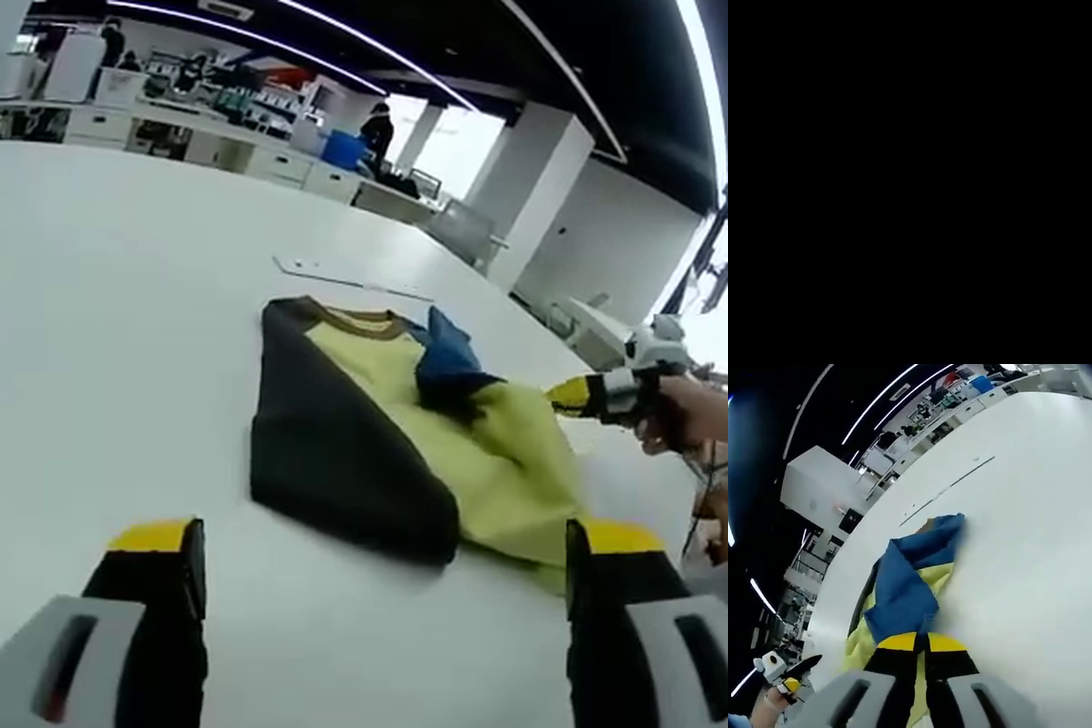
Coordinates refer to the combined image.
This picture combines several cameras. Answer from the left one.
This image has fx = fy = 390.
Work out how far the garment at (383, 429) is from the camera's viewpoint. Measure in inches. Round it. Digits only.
10
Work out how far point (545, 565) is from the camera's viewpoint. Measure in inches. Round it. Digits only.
9
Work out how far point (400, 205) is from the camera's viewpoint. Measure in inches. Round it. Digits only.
107
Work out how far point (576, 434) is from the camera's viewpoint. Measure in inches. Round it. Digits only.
18
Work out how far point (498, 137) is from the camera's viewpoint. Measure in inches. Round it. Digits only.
172
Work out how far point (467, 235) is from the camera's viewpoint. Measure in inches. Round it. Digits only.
111
